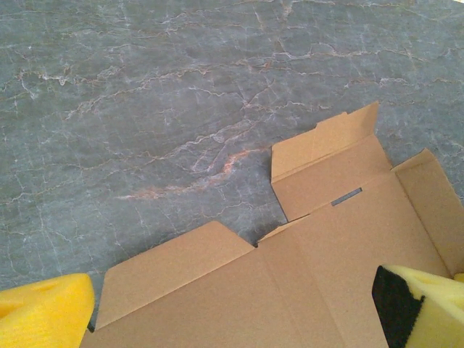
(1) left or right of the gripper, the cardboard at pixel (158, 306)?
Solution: The cardboard at pixel (158, 306)? left.
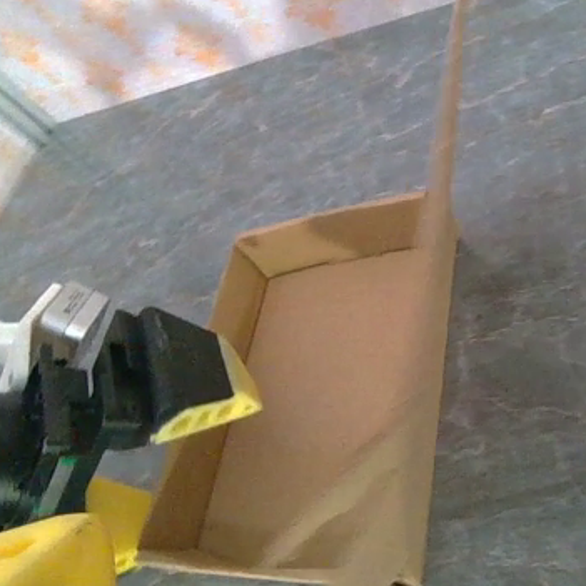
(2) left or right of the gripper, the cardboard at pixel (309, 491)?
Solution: The cardboard at pixel (309, 491)? left.
